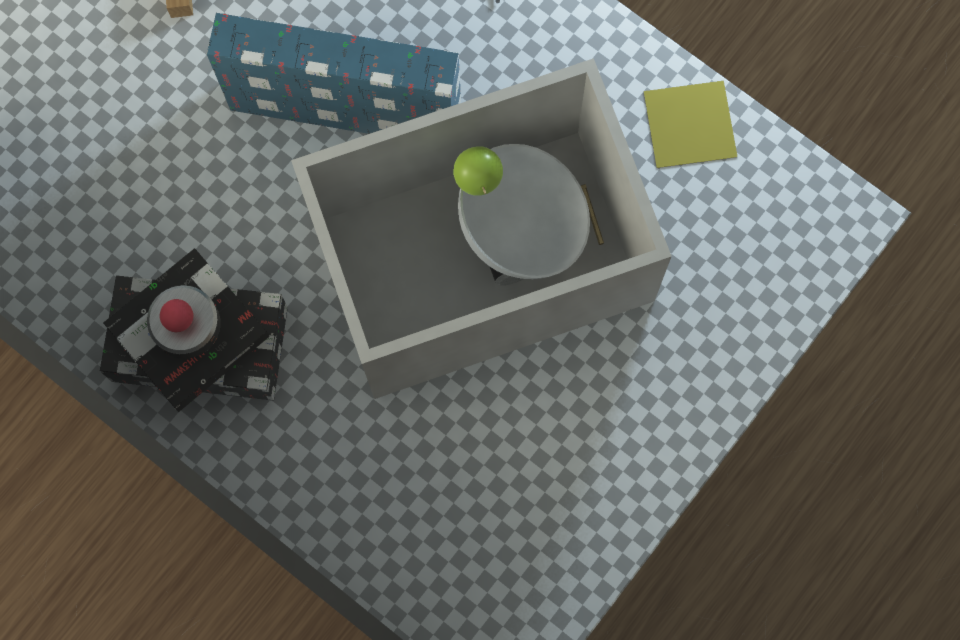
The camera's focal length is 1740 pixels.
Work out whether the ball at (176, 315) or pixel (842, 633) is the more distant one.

pixel (842, 633)

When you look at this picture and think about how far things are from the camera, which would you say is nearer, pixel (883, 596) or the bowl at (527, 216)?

bowl at (527, 216)

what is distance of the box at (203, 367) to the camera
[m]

2.11

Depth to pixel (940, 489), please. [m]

2.80

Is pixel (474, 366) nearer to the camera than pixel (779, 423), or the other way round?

pixel (474, 366)

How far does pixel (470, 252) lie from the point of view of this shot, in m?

2.24

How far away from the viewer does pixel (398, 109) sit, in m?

2.17

